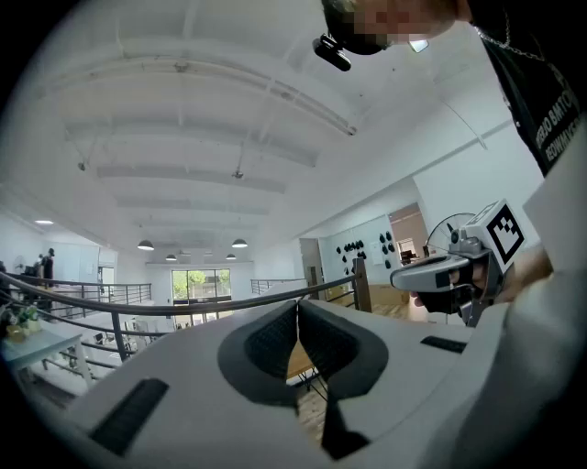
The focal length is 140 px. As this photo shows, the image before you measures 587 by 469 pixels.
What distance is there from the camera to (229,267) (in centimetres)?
653.7

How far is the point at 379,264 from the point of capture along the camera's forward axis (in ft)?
11.772

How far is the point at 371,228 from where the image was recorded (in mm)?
3848

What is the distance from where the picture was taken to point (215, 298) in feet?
19.976

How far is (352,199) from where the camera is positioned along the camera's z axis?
2.363m

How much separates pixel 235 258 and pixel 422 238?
9.220 metres

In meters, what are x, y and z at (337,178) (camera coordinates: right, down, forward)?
(0.870, -1.114, 2.593)

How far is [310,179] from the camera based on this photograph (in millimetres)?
3260

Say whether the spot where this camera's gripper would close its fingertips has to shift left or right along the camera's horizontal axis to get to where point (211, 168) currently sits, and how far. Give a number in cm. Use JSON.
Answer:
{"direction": "left", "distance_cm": 203.1}

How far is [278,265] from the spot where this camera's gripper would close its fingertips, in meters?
5.057

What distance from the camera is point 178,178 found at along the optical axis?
2709 millimetres

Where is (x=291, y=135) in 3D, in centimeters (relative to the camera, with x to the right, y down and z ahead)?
(-6.3, -192.3, 236.0)

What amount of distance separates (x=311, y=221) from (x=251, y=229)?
3.791 meters

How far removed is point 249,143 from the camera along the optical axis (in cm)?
230.3

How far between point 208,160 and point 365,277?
157.87 inches

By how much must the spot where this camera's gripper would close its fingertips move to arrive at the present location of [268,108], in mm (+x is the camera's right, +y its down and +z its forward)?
(-434, -2100, 1670)

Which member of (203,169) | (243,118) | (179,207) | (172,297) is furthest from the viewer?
(172,297)

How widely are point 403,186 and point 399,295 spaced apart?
8.102ft

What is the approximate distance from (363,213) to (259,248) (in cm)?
462.6

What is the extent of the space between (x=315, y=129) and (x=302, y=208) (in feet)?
6.208

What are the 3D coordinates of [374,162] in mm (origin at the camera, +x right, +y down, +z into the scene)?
(1291, -1149, 1906)

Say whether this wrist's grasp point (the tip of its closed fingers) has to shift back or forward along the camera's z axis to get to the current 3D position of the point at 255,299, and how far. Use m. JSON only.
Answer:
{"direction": "forward", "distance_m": 1.101}

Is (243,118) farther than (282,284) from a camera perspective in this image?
No

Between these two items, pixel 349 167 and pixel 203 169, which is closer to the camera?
pixel 349 167

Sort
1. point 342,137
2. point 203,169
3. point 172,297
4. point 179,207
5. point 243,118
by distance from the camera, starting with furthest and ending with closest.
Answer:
point 172,297
point 179,207
point 203,169
point 342,137
point 243,118

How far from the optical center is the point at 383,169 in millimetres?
1795
